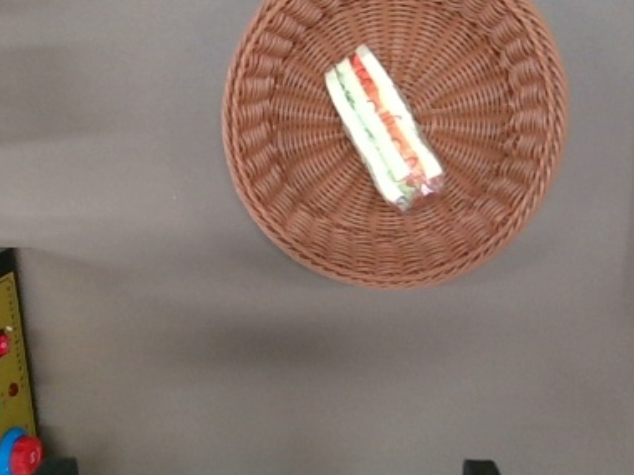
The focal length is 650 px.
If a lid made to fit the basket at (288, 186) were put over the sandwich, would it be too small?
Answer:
no
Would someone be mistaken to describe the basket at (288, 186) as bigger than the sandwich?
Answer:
no
